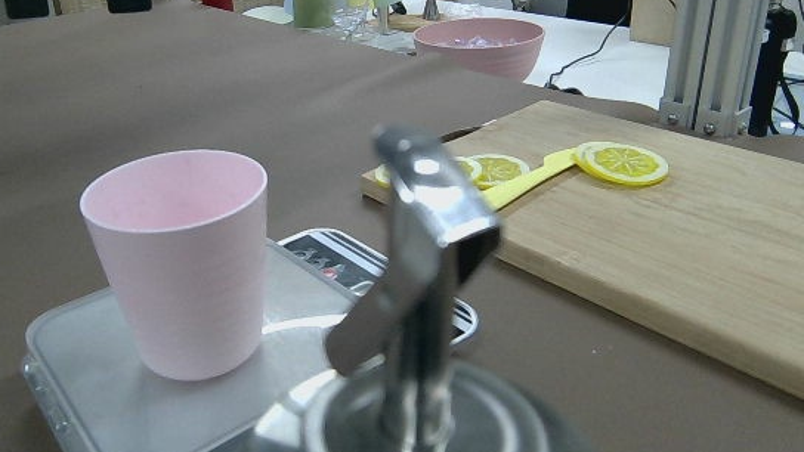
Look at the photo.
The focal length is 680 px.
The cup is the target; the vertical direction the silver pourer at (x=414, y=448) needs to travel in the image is up.
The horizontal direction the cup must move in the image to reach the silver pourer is right.
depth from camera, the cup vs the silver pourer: farther
